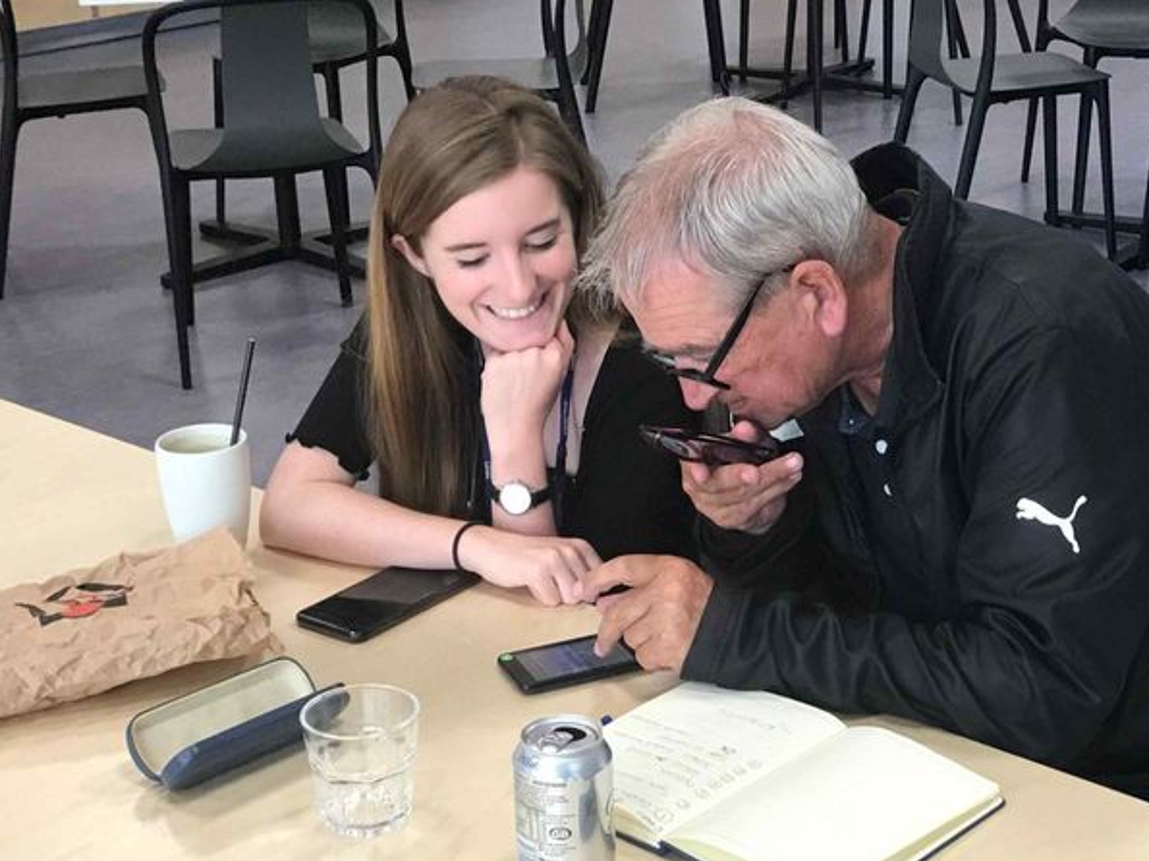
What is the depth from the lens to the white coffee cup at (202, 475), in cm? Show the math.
Edges: (198, 423), (197, 536)
Physical span across the line of sight ≈ 10.6 cm
Span in the image = √((198 − 197)² + (536 − 423)²) = 113 px
Focal length ≈ 1750 px
Depth = focal length × physical span ÷ span in the image = 1750 × 10.6 ÷ 113 = 164.2 cm
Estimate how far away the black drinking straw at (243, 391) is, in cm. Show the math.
Edges: (252, 337), (233, 445)
Physical span across the line of sight ≈ 10.2 cm
Span in the image = √((252 − 233)² + (445 − 337)²) = 110 px
Depth = focal length × physical span ÷ span in the image = 1750 × 10.2 ÷ 110 = 162.3 cm
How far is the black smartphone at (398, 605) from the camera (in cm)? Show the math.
Edges: (296, 623), (479, 579)
Physical span across the line of sight ≈ 16.9 cm
Span in the image = √((479 − 296)² + (623 − 579)²) = 188 px
Depth = focal length × physical span ÷ span in the image = 1750 × 16.9 ÷ 188 = 157.3 cm
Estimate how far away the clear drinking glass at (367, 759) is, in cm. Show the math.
Edges: (362, 683), (361, 836)
Physical span across the line of sight ≈ 11.0 cm
Span in the image = √((362 − 361)² + (836 − 683)²) = 153 px
Depth = focal length × physical span ÷ span in the image = 1750 × 11.0 ÷ 153 = 125.8 cm
